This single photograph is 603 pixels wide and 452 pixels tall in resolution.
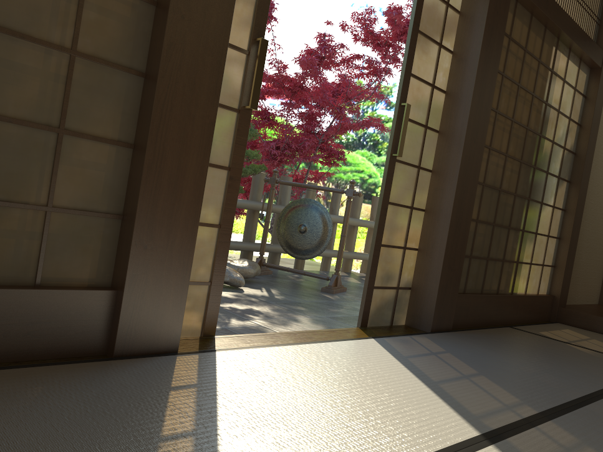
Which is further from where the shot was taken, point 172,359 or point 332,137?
point 332,137

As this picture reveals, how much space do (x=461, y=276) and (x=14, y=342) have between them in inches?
110

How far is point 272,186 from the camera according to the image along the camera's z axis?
5432 millimetres

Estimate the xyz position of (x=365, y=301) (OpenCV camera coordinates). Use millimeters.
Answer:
(368, 432, 3167)

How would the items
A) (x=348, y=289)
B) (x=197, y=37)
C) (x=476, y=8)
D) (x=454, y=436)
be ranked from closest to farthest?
(x=454, y=436)
(x=197, y=37)
(x=476, y=8)
(x=348, y=289)

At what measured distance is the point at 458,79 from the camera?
3.38 m

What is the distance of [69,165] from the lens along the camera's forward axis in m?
1.79

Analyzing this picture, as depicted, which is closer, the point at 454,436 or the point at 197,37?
the point at 454,436

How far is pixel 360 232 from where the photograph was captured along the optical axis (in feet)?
34.2

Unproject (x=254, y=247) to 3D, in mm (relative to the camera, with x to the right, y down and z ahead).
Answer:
(-491, 229, 5807)

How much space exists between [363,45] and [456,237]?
5.10m

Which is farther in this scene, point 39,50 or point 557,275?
point 557,275

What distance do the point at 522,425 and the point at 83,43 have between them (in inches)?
76.2

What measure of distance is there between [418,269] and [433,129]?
0.87 meters

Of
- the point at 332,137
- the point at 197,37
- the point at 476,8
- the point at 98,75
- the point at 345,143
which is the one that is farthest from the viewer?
the point at 345,143

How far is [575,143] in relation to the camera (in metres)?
4.79

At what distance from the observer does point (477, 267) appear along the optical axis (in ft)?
12.6

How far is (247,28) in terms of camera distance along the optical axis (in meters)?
2.34

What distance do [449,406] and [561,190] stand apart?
337 cm

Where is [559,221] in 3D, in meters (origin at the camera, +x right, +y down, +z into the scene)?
(2.24, -0.04, 4.79)

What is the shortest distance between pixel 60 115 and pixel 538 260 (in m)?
3.99

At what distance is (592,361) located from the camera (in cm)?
327

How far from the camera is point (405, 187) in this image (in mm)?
3298
